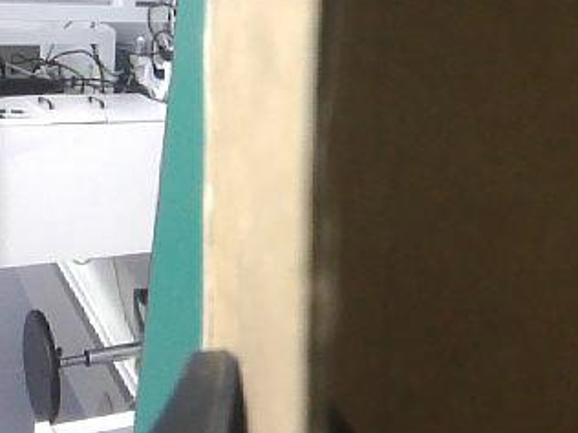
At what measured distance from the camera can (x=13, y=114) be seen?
9.156ft

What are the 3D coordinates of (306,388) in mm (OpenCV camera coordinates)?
(2, 17, 93)

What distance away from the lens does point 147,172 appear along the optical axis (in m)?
2.947

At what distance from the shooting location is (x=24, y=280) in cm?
438.7

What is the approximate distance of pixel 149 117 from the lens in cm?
290.4

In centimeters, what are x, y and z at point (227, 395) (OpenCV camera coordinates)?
(-0.7, 2.0, 10.3)

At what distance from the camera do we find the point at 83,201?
2916 millimetres

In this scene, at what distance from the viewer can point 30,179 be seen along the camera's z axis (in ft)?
9.299

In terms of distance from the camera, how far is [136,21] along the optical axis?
9.875 ft

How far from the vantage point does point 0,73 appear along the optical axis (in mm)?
2998

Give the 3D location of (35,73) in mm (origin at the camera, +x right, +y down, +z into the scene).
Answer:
(-859, -485, 3014)

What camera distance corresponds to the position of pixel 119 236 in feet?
9.854
